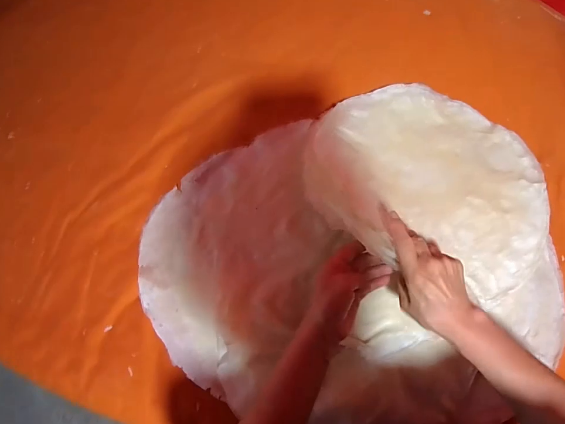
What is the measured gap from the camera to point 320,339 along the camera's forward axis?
1.115 feet

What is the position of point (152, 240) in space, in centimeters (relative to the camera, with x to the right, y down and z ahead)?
(-18.6, 3.6, 48.4)

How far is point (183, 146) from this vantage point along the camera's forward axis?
1.832 feet

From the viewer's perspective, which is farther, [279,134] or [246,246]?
[279,134]

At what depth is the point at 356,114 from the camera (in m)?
0.535

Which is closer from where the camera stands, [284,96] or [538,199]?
[538,199]

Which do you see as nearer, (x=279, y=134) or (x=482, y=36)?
(x=279, y=134)

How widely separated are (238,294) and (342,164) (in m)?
0.211

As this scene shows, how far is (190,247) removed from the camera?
0.478 m

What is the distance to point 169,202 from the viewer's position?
0.509 metres

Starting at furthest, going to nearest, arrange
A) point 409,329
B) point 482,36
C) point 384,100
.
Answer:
point 482,36 → point 384,100 → point 409,329

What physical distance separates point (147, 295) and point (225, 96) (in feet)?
1.147

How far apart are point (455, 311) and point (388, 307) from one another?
12.3 cm

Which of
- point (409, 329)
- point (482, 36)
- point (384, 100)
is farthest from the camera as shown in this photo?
point (482, 36)

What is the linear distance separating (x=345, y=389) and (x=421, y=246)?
20.4cm

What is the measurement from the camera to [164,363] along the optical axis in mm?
422

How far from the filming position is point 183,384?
41.2cm

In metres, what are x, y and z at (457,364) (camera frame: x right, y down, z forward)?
(0.222, 0.200, 0.400)

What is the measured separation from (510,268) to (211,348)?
0.427 metres

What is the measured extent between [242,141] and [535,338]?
0.556 meters

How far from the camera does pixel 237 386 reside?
16.03 inches

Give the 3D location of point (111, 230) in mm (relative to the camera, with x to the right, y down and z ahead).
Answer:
(-262, 23, 501)

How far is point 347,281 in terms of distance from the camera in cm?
36.4
